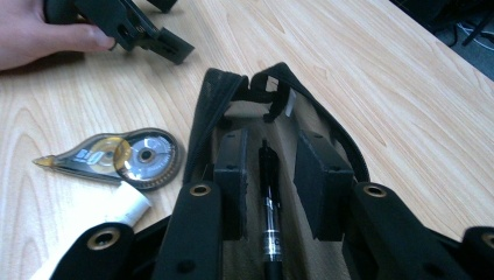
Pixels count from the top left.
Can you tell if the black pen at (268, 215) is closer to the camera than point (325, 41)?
yes
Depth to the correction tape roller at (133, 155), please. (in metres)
approx. 0.190 m
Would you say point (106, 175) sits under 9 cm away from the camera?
no
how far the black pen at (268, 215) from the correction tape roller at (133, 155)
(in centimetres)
approx. 11.0 cm
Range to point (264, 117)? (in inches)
approx. 9.1 in
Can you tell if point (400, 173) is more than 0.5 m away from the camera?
no
